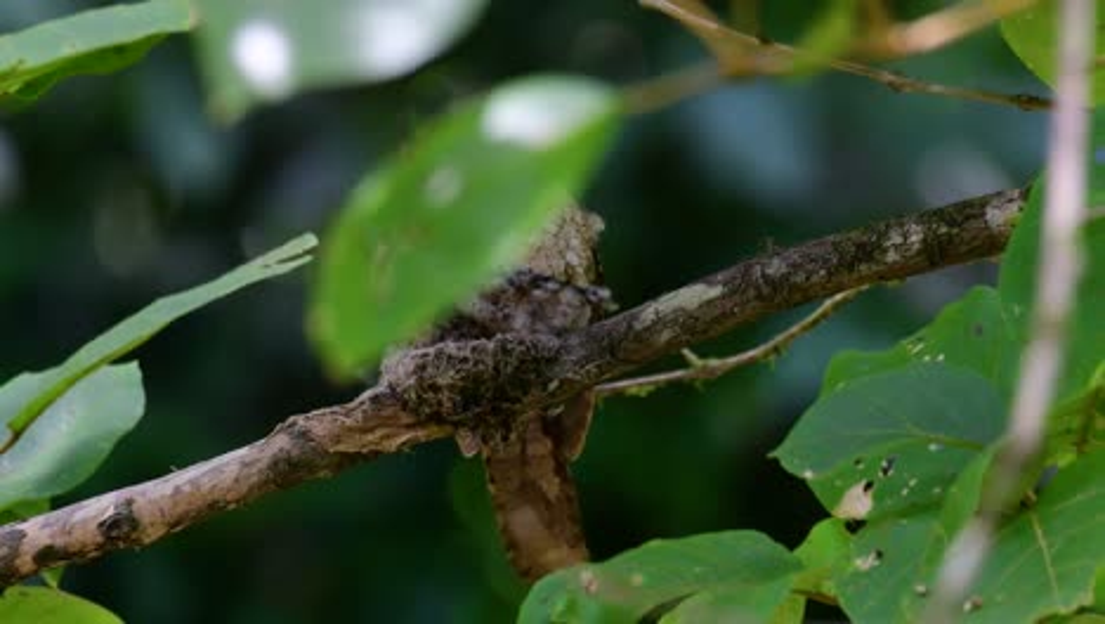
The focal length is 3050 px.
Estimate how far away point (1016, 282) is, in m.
1.293
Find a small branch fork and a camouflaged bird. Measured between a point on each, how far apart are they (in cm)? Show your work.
Small branch fork: at (726, 362), depth ≈ 173.9 cm
Camouflaged bird: at (546, 431), depth ≈ 189.6 cm
Offset across the image ≈ 11.2 cm
Depth offset = 189.6 - 173.9 = 15.7 cm
Distance = √(offset across the image² + depth offset²) = √(11.2² + 15.7²) = 19.3 cm
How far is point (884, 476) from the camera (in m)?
1.352
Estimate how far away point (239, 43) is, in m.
1.007
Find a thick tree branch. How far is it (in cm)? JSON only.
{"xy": [794, 284], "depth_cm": 150.6}
